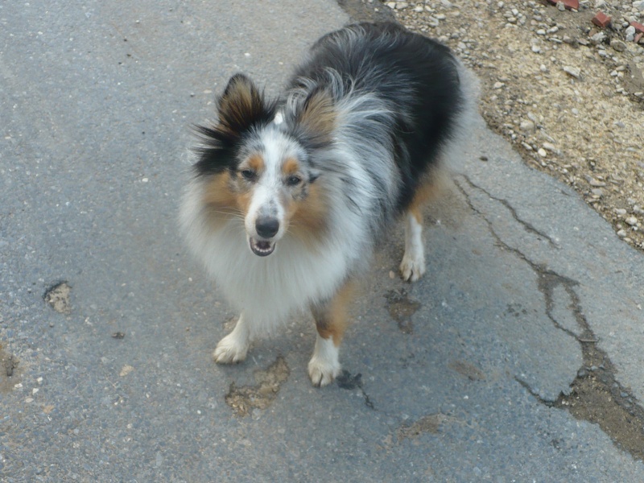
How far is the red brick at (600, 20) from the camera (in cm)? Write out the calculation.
Edges: (594, 16), (610, 24)
True size ≈ 15.7 cm
Size in the image = √((610 - 594)² + (24 - 16)²) = 18 px
Focal length ≈ 610 px
Distance from the camera = focal length × true size / size in the image = 610 × 15.7 / 18 = 532.1 cm
